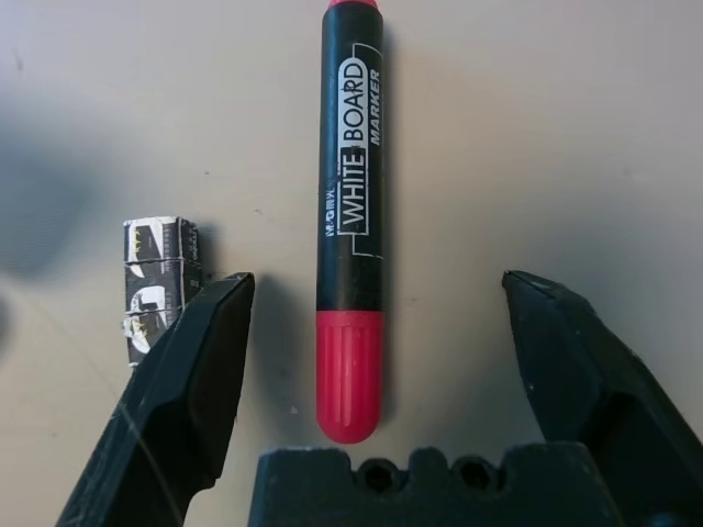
Prompt: how far is the red marker @ x=348, y=221 from the point at x=90, y=323 in real life
Response: 8.0 cm

Prompt: how far is the point at x=638, y=306 from the point at x=257, y=66 in real life
Response: 12.7 cm

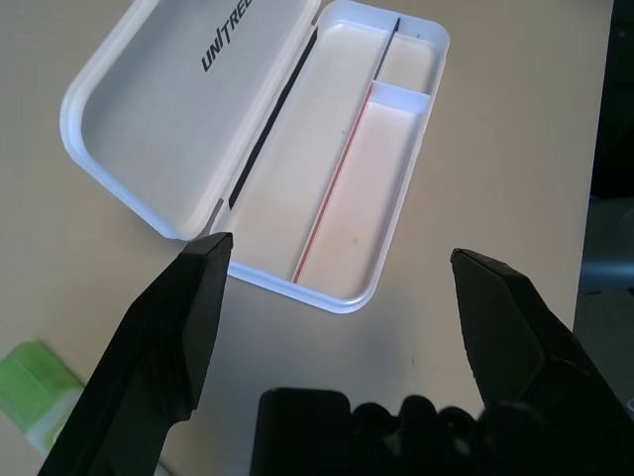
Prompt: how far is the pencil case @ x=178, y=118 from the point at x=147, y=320 in real life
Response: 11.4 cm

Prompt: how far is the point at x=599, y=68 from the point at x=138, y=29 in real life
Response: 26.5 cm

